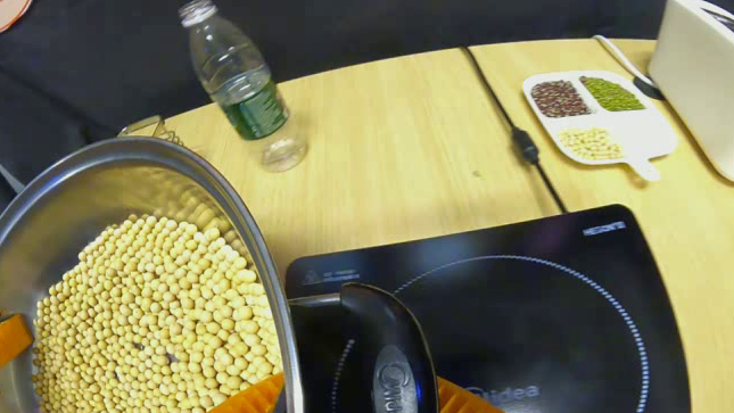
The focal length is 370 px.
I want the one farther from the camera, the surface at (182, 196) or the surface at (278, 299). surface at (182, 196)
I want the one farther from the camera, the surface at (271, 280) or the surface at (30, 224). surface at (30, 224)
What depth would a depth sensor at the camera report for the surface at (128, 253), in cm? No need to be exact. 19
